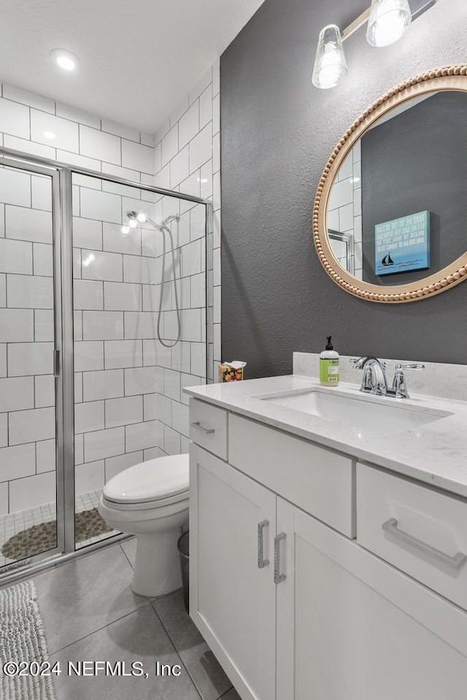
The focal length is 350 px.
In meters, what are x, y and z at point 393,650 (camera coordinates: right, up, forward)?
(0.26, -0.49, 0.57)

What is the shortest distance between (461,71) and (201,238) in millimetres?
1382

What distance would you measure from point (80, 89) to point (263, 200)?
150 centimetres

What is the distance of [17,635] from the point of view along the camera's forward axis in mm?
1271

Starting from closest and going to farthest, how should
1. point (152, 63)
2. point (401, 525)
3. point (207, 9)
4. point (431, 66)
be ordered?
point (401, 525) < point (431, 66) < point (207, 9) < point (152, 63)

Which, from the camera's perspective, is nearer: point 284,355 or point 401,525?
point 401,525

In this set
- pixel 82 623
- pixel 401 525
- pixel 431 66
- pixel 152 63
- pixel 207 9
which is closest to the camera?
pixel 401 525

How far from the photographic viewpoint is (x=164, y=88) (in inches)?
86.0

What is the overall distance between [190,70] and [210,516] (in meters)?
2.36

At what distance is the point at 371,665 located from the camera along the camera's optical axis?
61cm

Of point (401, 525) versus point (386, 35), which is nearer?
point (401, 525)

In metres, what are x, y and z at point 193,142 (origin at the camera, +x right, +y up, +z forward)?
(-0.25, 1.30, 2.19)

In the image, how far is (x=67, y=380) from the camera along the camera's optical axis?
5.72 feet

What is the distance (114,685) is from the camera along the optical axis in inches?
43.4

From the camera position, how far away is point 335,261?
131 centimetres

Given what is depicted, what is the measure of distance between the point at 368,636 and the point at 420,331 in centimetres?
80

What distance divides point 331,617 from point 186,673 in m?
0.78

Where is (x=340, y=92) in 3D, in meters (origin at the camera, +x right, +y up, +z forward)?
(0.39, 0.95, 1.29)

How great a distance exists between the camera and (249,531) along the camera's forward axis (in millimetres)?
915

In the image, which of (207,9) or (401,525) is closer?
(401,525)

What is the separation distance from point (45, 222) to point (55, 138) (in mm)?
977

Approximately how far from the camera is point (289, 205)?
1.52m

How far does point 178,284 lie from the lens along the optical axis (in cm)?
203
